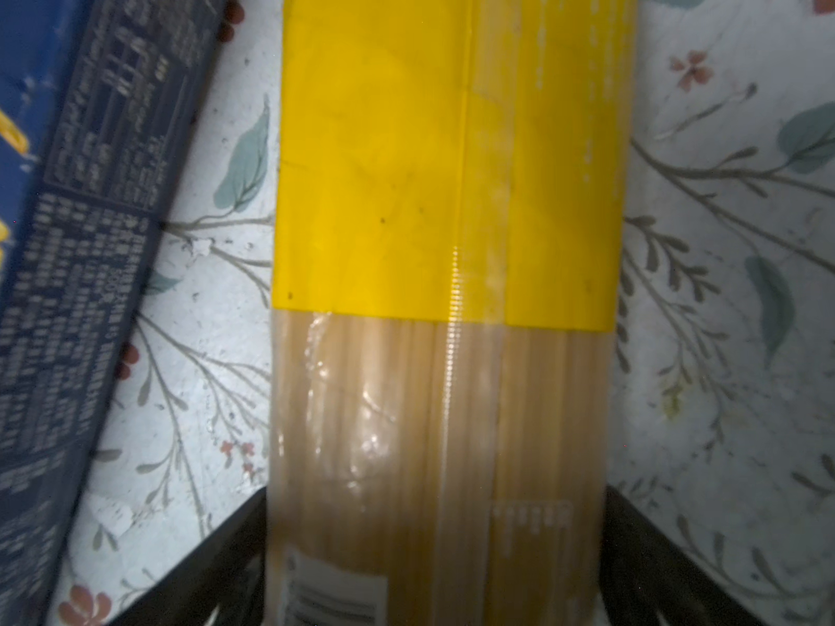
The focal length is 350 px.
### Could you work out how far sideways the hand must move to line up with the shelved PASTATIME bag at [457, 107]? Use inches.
0.2 to the right

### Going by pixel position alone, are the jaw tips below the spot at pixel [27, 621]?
no

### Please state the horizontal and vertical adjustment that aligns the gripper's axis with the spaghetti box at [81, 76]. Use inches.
2.7 to the left, then 3.7 up

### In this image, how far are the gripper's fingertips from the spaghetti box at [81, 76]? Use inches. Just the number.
4.7

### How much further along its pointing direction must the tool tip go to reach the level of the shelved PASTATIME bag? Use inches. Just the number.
0.7

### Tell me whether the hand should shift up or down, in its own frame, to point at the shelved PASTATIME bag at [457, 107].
up

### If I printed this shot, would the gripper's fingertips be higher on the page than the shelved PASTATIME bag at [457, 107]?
no

